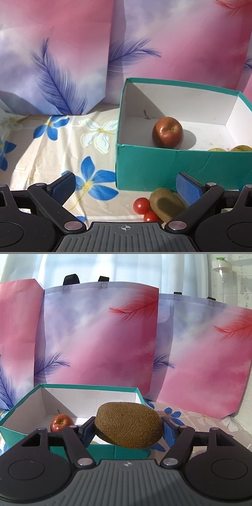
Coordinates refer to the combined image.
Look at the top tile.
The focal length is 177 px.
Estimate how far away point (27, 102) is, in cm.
39.8
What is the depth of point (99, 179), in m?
0.300
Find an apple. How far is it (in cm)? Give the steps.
Location: (167, 132)
Endpoints: (152, 131), (183, 134)
Size in pixels = √((183 − 152)² + (134 − 131)²) = 31 px
Physical size ≈ 6.2 cm
Distance from the camera = focal length × physical size / size in pixels = 177 × 6.2 / 31 = 35.4 cm
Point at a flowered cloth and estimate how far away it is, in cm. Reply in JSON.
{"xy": [41, 145], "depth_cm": 35.3}
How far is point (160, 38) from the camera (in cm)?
36.6
